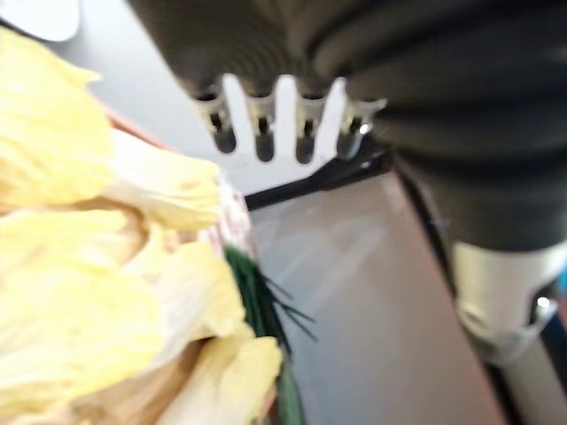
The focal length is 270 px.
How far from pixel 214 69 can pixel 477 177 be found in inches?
3.38

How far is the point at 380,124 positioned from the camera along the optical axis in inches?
2.75

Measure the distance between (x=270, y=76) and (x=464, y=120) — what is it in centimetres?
6.4

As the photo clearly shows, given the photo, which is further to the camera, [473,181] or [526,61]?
[473,181]

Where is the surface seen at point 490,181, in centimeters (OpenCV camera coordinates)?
(4.8, -1.0, 6.5)

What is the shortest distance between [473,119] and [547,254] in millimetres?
55

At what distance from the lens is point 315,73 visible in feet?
0.298

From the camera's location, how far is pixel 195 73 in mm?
92

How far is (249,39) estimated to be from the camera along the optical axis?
80 mm

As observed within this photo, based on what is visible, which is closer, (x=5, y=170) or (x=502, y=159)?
(x=502, y=159)

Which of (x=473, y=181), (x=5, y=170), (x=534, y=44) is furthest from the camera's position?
(x=5, y=170)

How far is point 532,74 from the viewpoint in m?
0.047

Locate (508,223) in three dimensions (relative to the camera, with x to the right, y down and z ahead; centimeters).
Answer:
(5.9, 0.1, 7.3)

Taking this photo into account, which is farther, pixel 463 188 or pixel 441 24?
pixel 463 188

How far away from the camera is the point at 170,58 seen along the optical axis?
0.286 ft

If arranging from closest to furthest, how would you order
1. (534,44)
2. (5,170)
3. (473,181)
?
(534,44)
(473,181)
(5,170)

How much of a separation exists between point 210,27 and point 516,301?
0.449ft

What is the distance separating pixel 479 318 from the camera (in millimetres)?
113

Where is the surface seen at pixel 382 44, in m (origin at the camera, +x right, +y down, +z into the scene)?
(0.018, -0.035, 0.053)

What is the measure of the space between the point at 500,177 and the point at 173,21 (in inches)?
3.71

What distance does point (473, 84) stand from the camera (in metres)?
0.051

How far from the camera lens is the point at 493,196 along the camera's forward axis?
0.068m
